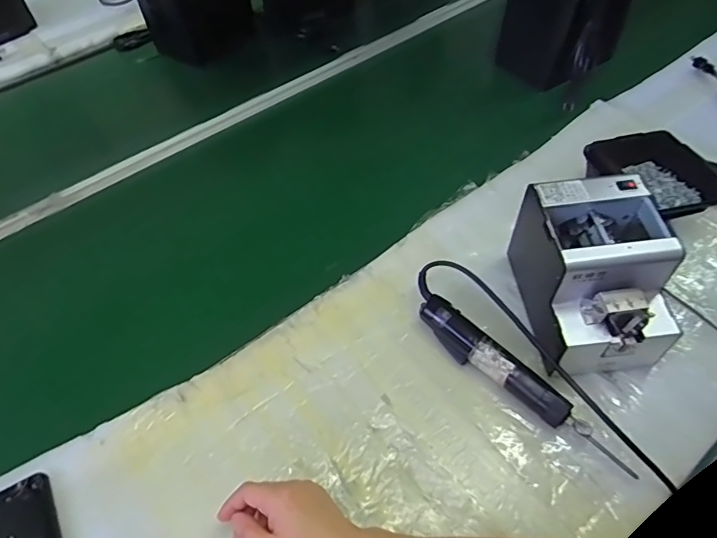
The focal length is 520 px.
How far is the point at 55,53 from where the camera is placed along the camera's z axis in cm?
111.3

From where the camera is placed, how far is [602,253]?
1.717ft

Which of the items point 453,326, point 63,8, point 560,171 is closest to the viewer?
point 453,326

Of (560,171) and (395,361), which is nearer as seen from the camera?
(395,361)

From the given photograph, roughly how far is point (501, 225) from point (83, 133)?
946 mm

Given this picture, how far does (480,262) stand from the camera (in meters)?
0.704

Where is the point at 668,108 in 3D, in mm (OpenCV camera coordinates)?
(500, -258, 833)

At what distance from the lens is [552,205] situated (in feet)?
1.854

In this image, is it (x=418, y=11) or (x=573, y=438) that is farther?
(x=418, y=11)

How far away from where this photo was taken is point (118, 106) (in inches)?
45.70

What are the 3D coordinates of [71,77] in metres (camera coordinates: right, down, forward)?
(-0.615, -0.411, 1.108)

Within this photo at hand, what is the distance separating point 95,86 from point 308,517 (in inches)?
41.61

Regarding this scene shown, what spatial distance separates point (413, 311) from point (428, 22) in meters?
0.722

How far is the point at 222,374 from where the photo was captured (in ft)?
2.050

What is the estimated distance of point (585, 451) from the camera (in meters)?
0.547

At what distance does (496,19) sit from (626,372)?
771 millimetres

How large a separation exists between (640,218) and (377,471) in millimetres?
404

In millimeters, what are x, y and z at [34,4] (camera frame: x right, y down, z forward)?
(-791, -647, 1262)

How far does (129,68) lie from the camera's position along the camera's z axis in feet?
3.734

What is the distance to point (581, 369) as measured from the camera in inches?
23.10

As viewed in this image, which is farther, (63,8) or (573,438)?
(63,8)

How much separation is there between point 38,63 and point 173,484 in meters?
1.001

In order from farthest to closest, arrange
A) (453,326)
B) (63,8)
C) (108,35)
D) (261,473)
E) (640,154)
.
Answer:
1. (63,8)
2. (108,35)
3. (640,154)
4. (453,326)
5. (261,473)
